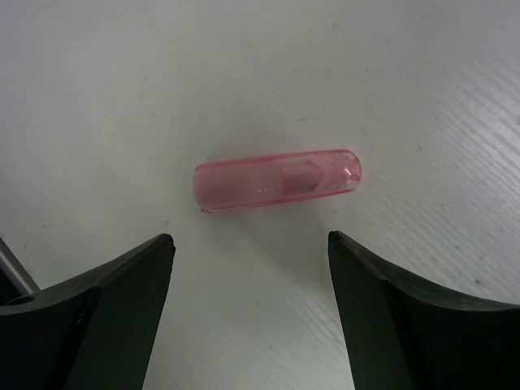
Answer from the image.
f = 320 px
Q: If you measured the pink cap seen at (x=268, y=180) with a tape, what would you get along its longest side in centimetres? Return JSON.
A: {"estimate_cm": 8.5}
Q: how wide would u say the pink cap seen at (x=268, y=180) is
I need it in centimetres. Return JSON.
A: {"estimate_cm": 2.5}
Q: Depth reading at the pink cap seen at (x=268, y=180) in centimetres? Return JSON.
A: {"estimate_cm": 15.8}
